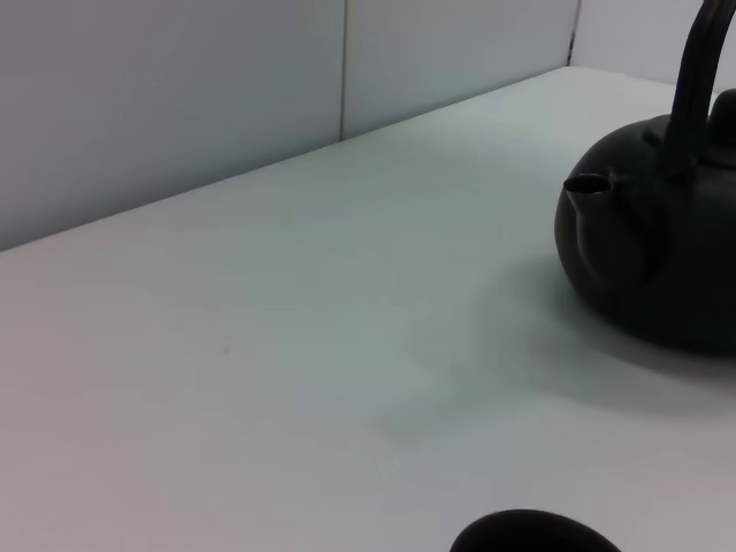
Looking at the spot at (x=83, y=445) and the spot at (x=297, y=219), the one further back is the spot at (x=297, y=219).
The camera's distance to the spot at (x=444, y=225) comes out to 43.0cm.
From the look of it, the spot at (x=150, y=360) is 30.0cm from the camera.
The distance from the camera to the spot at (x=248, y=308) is 34.0cm.
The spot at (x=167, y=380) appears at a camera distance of 28.9cm.
